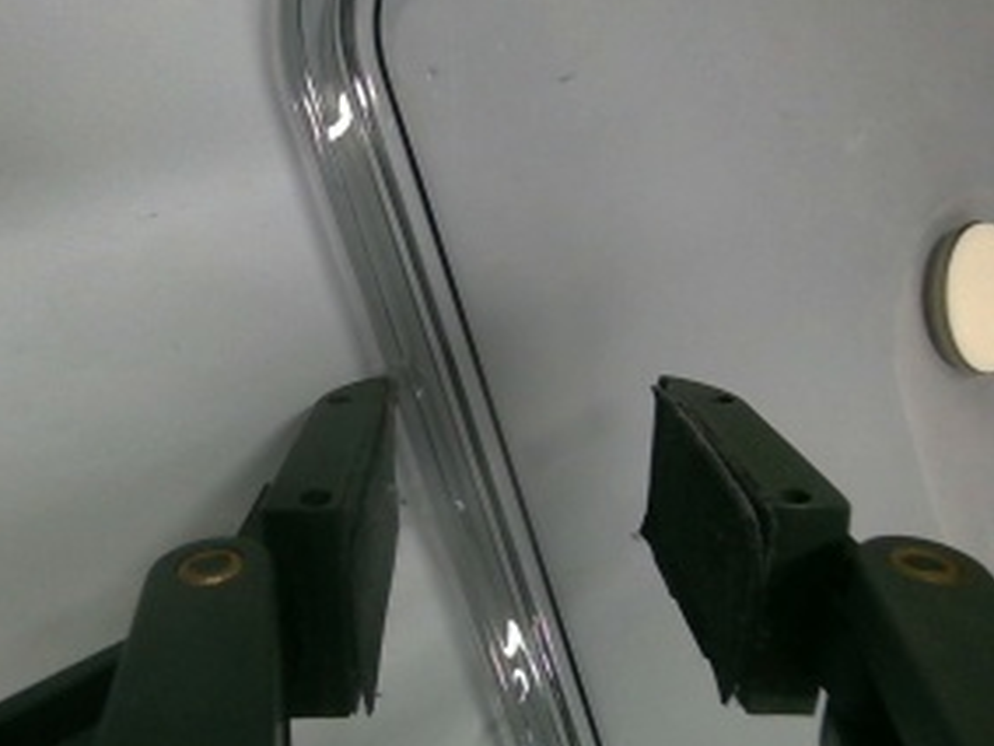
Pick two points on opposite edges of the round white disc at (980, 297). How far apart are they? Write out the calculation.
Physical size ≈ 3.4 cm
Opposite edges: (980, 225), (980, 369)
Apparent size = 369 - 225 = 144 px
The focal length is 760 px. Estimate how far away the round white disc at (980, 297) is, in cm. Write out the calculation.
Distance = focal length · physical size / apparent size = 760 · 3.4 / 144 = 17.9 cm
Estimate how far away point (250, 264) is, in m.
0.099
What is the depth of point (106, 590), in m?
0.090
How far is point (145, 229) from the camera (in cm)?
9.2
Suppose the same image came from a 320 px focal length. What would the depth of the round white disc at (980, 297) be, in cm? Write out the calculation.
Distance = focal length · physical size / apparent size = 320 · 3.4 / 144 = 7.6 cm
